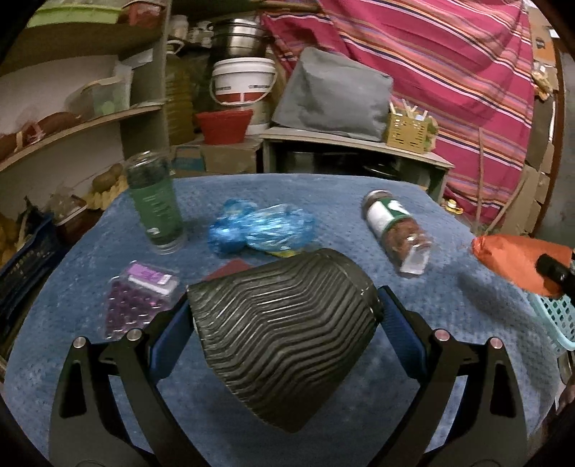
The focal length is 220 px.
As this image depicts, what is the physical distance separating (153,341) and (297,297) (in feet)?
0.203

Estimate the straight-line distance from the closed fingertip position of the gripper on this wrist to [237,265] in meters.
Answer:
0.121

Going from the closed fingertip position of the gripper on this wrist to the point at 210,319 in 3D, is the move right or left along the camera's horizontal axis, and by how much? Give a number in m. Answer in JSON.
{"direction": "left", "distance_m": 0.031}

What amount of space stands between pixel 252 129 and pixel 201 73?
42.8 centimetres

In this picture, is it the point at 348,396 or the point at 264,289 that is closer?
the point at 264,289

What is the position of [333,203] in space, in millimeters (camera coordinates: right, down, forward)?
(82, -46, 391)

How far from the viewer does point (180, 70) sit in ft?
2.236

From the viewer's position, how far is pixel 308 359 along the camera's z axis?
3.03 inches

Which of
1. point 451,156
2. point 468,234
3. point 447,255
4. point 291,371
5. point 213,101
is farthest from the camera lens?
point 451,156

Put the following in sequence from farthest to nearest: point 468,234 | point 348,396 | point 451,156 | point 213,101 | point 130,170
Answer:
point 451,156 > point 213,101 > point 468,234 > point 130,170 > point 348,396

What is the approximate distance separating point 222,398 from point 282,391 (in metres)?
0.097

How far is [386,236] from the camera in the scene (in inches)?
10.75

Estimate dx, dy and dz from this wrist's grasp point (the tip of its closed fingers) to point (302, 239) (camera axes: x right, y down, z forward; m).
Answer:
(0.017, -0.024, 0.109)

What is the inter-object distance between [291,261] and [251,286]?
23mm

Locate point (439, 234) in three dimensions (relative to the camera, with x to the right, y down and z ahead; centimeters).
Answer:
(26.3, 0.8, 31.9)

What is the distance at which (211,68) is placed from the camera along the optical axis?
811 millimetres

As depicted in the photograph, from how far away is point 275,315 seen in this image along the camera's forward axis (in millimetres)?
85

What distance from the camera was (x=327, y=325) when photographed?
0.085 m

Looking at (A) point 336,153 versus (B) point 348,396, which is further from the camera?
(A) point 336,153

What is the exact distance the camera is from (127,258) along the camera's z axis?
0.244 meters

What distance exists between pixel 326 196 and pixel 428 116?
3.142ft

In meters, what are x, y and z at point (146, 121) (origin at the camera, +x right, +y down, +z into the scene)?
(-0.528, -0.404, 0.641)

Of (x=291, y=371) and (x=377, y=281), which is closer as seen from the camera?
(x=291, y=371)

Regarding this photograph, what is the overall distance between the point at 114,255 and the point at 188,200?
17.3cm

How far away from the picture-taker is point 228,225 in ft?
0.831

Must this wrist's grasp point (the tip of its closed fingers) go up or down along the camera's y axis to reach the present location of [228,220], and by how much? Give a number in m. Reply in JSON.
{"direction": "up", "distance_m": 0.045}

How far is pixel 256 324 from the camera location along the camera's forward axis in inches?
3.23
